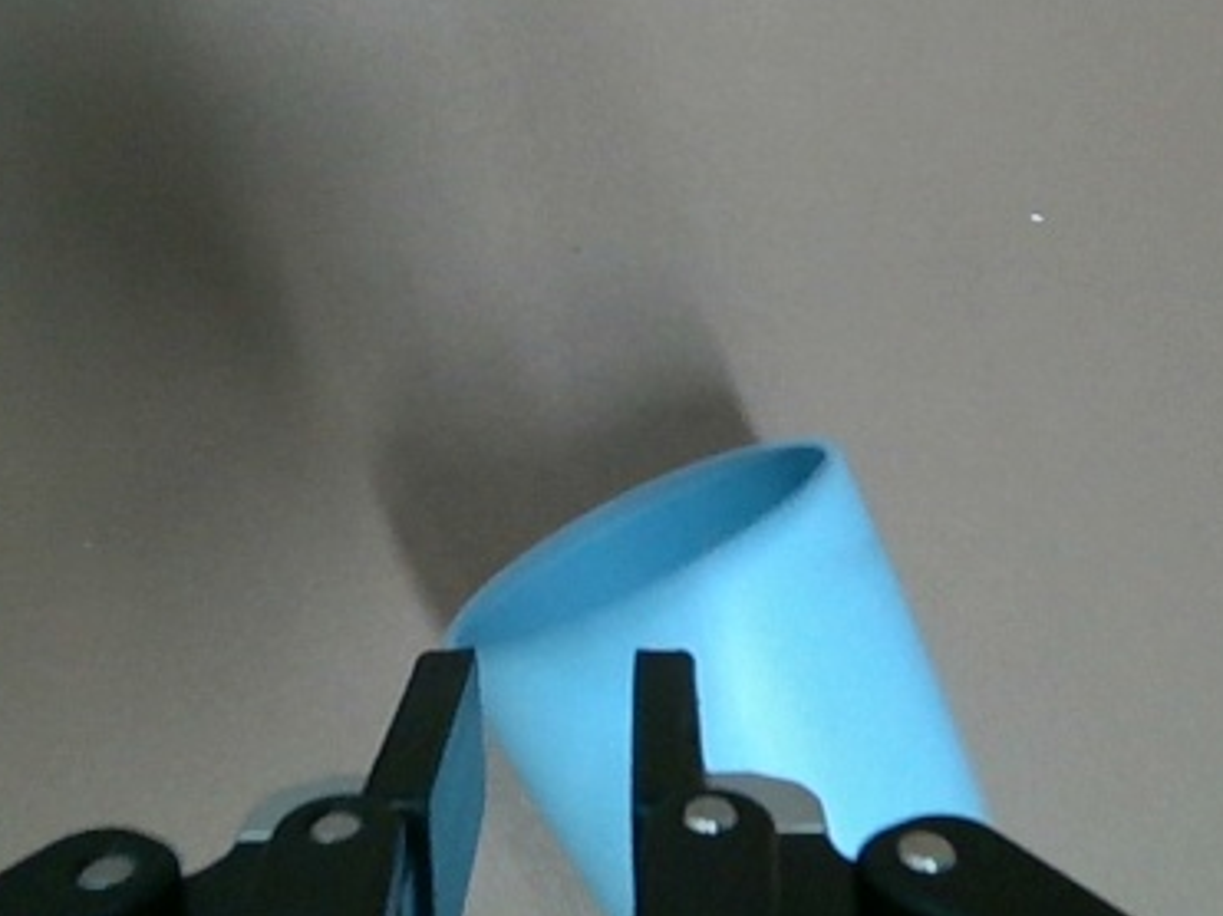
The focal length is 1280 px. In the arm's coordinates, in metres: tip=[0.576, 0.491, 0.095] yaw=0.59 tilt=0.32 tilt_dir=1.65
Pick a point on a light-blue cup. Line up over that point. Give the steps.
Light-blue cup: pixel (743, 561)
Going straight down, the gripper lands at: (560, 759)
Gap right in the image ≈ 0.026 m
Gap up in the image ≈ 0.025 m
Image right, in the arm's axes = (cos(yaw), sin(yaw)) = (cos(0.59), sin(0.59)) = (0.831, 0.556)
Image up, in the arm's axes = (-sin(yaw), cos(yaw)) = (-0.556, 0.831)
Move = gap right × image right + gap up × image up = 0.026 × (0.831, 0.556) + 0.025 × (-0.556, 0.831) = (0.008, 0.035) m
Target = tip + move = (0.576, 0.491) + (0.008, 0.035) = (0.584, 0.526) m
Length of the move = √(0.008² + 0.035²) = 0.036 m
Lined up before the move (within 0.02 m)? 0.036 ≥ 0.02, so no
